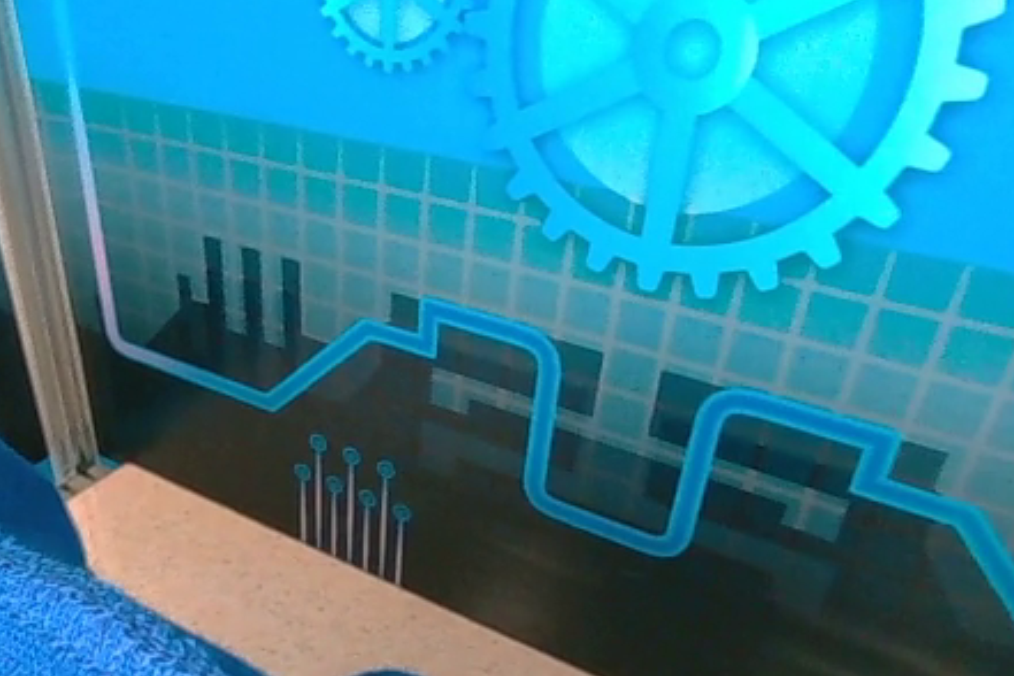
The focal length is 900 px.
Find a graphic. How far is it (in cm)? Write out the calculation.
Location: (649, 47)
Edges: (481, 90), (982, 90)
Apparent span = 982 - 481 = 501 px
Actual span ≈ 27.7 cm
Depth = focal length * actual span / apparent span = 900 * 27.7 / 501 = 49.8 cm
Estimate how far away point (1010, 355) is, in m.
0.482
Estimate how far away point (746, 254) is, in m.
0.538
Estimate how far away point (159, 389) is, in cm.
91.4
